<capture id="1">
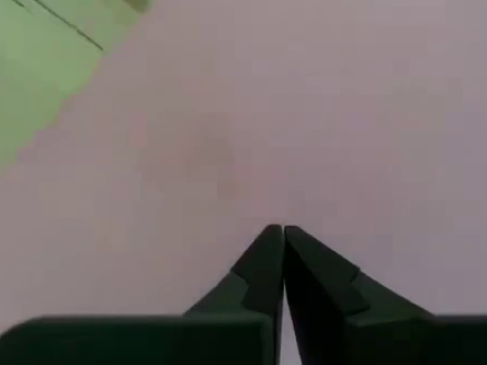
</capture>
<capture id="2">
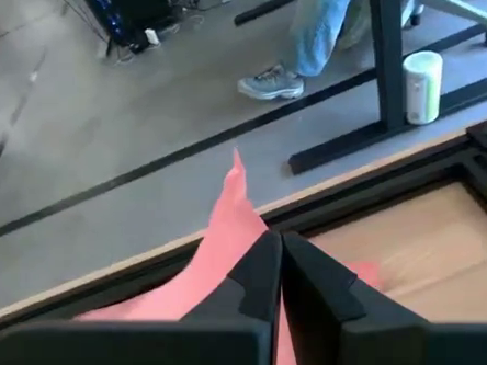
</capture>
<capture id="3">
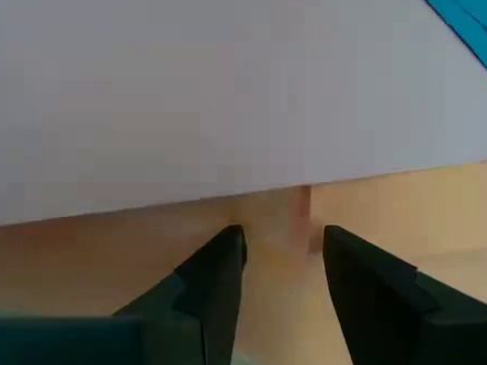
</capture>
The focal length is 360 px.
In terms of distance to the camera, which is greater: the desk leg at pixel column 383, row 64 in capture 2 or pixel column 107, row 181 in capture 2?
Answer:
pixel column 107, row 181 in capture 2
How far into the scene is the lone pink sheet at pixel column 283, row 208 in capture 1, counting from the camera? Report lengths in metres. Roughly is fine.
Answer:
0.12
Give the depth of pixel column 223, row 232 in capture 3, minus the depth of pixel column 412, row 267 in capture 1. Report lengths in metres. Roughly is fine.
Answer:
-0.02
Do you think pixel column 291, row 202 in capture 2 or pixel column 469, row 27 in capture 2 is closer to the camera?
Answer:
pixel column 291, row 202 in capture 2
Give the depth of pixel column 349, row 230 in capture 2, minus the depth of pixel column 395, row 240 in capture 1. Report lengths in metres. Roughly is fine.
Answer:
0.11
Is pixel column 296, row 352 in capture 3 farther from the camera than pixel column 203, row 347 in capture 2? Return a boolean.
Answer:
true
